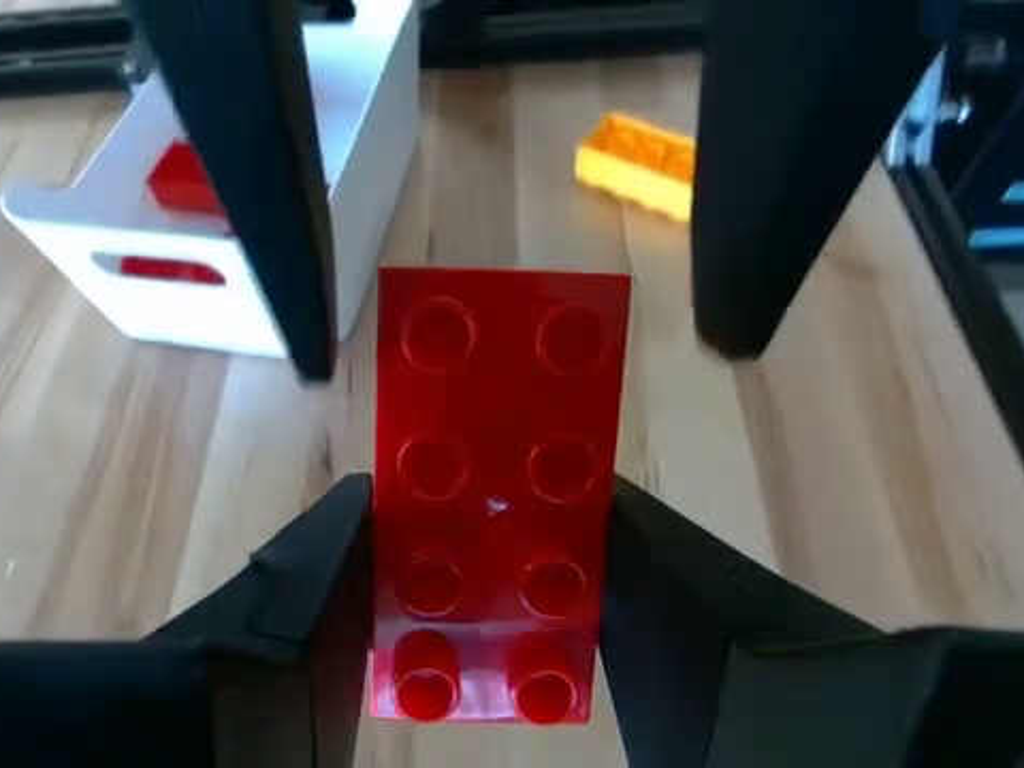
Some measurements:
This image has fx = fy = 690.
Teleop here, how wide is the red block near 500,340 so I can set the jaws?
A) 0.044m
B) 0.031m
B)
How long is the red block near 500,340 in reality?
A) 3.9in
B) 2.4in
B)
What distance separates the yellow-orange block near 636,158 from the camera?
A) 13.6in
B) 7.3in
A)
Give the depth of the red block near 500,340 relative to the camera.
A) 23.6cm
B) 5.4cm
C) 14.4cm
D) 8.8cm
D)
